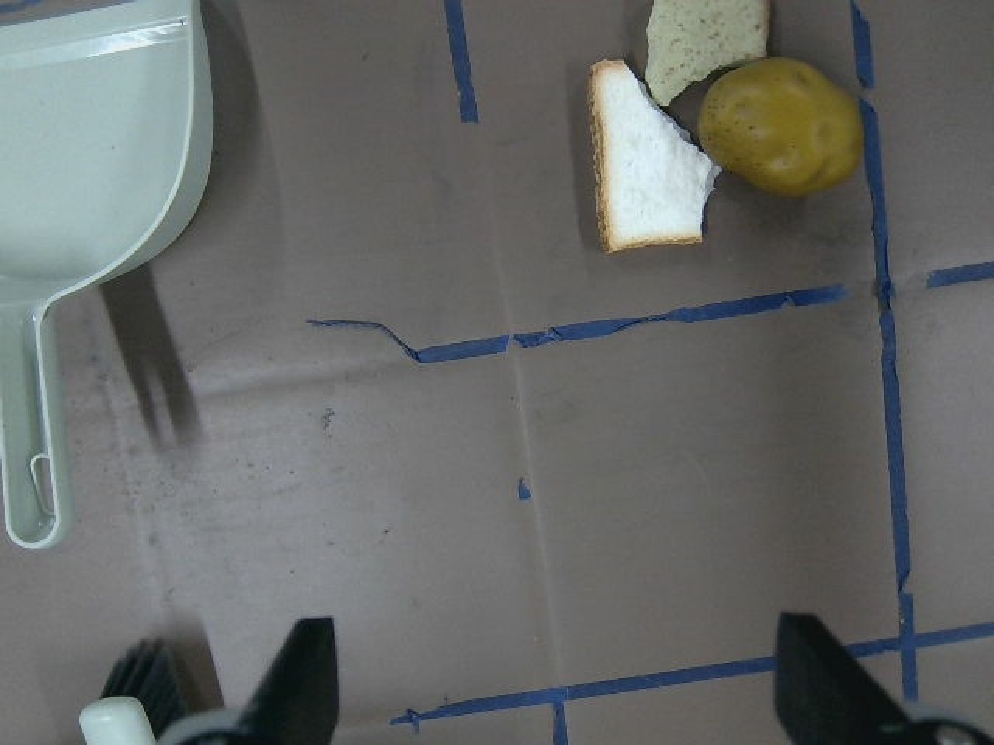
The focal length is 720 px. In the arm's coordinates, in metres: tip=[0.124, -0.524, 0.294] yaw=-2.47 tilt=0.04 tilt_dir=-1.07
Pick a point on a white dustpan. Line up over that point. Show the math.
White dustpan: at (104, 89)
Going straight down, the gripper lands at: (517, 429)
Offset right in the image ≈ -0.241 m
Offset up in the image ≈ 0.213 m
Image right, in the arm's axes = (cos(yaw), sin(yaw)) = (cos(-2.47), sin(-2.47)) = (-0.783, -0.622)
Image up, in the arm's axes = (-sin(yaw), cos(yaw)) = (0.622, -0.783)
Move = offset right × image right + offset up × image up = -0.241 × (-0.783, -0.622) + 0.213 × (0.622, -0.783) = (0.321, -0.017) m
Goal = tip + move = (0.124, -0.524) + (0.321, -0.017) = (0.445, -0.541) m
Length of the move = √(0.321² + (-0.017)²) = 0.321 m
Lined up before moving (within 0.02 m)? 0.321 ≥ 0.02, so no
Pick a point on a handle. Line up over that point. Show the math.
Handle: at (33, 427)
Going straight down, the gripper lands at: (517, 429)
Offset right in the image ≈ -0.261 m
Offset up in the image ≈ 0.019 m
Image right, in the arm's axes = (cos(yaw), sin(yaw)) = (cos(-2.47), sin(-2.47)) = (-0.783, -0.622)
Image up, in the arm's axes = (-sin(yaw), cos(yaw)) = (0.622, -0.783)
Move = offset right × image right + offset up × image up = -0.261 × (-0.783, -0.622) + 0.019 × (0.622, -0.783) = (0.216, 0.147) m
Goal = tip + move = (0.124, -0.524) + (0.216, 0.147) = (0.340, -0.377) m
Length of the move = √(0.216² + 0.147²) = 0.261 m
Lined up before moving (within 0.02 m)? 0.261 ≥ 0.02, so no
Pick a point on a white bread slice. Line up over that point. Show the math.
White bread slice: at (654, 177)
Going straight down, the gripper lands at: (517, 429)
Offset right in the image ≈ 0.083 m
Offset up in the image ≈ 0.150 m
Image right, in the arm's axes = (cos(yaw), sin(yaw)) = (cos(-2.47), sin(-2.47)) = (-0.783, -0.622)
Image up, in the arm's axes = (-sin(yaw), cos(yaw)) = (0.622, -0.783)
Move = offset right × image right + offset up × image up = 0.083 × (-0.783, -0.622) + 0.150 × (0.622, -0.783) = (0.028, -0.169) m
Goal = tip + move = (0.124, -0.524) + (0.028, -0.169) = (0.152, -0.693) m
Length of the move = √(0.028² + (-0.169)²) = 0.171 m
Lined up before moving (within 0.02 m)? 0.171 ≥ 0.02, so no
